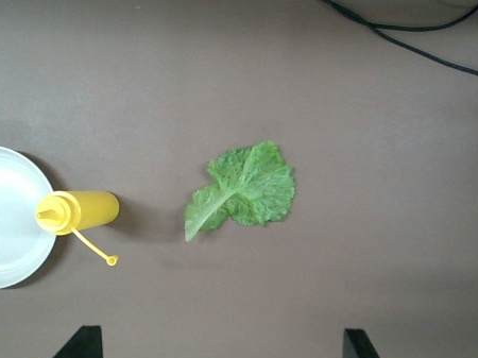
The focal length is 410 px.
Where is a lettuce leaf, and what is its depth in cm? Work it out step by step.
Location: (252, 191)
Opposite edges: (192, 198), (292, 176)
Size in pixels = √((292 − 192)² + (198 − 176)²) = 102 px
True size ≈ 14.1 cm
Distance from the camera = focal length × true size / size in pixels = 410 × 14.1 / 102 = 56.7 cm
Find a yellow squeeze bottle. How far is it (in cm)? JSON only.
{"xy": [65, 212], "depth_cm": 43.0}
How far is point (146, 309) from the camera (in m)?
0.585
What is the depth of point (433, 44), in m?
0.579
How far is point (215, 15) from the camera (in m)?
0.578
